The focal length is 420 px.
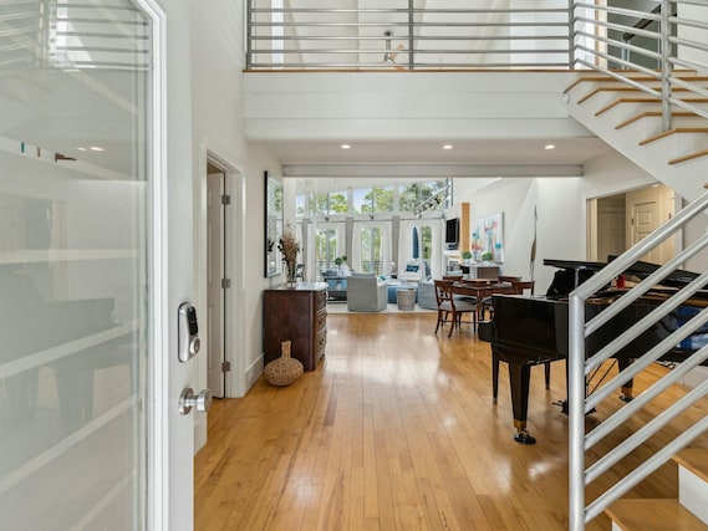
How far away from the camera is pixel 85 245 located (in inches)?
34.7

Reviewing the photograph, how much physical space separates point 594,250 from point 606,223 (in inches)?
34.3

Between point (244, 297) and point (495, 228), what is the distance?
7.37 metres

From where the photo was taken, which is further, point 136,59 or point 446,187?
point 446,187

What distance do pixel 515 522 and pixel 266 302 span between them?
10.4ft

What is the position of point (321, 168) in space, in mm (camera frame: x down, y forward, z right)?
(-1335, 5841, -440)

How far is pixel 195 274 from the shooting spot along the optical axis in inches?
112

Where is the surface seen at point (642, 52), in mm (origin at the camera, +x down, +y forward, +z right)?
(-1591, 3101, 2160)

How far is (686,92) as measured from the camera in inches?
144

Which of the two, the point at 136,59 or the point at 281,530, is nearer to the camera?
the point at 136,59

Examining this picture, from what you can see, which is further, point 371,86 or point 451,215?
point 451,215

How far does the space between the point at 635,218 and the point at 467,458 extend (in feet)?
16.1

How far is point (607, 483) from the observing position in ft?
7.60

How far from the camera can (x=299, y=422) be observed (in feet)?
10.7

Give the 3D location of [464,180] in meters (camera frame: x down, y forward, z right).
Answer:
(-2.39, 11.88, 3.14)

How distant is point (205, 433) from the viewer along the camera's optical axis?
2894mm

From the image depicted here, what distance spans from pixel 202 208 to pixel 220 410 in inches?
66.3

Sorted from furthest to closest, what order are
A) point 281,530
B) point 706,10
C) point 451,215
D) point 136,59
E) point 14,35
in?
point 451,215, point 706,10, point 281,530, point 136,59, point 14,35

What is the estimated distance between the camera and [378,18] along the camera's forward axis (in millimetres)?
7614

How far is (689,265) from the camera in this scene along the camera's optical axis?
13.6ft

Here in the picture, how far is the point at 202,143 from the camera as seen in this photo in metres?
2.94

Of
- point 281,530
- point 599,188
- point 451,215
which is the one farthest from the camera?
point 451,215

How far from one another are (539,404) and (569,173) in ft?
12.1
